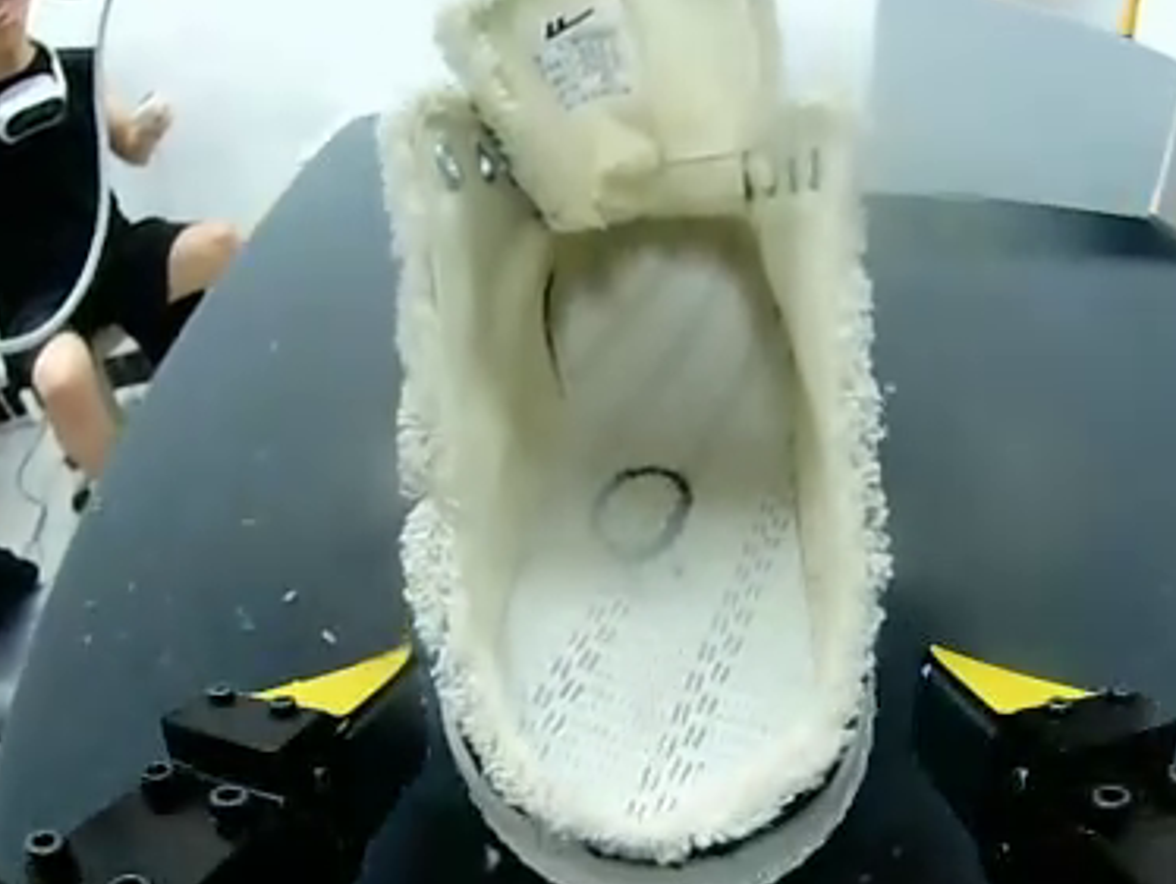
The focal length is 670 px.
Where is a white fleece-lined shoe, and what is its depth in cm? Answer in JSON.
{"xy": [614, 555], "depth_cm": 14.5}
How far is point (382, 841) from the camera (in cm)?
9.9
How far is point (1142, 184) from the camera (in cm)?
40.8
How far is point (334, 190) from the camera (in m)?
0.402
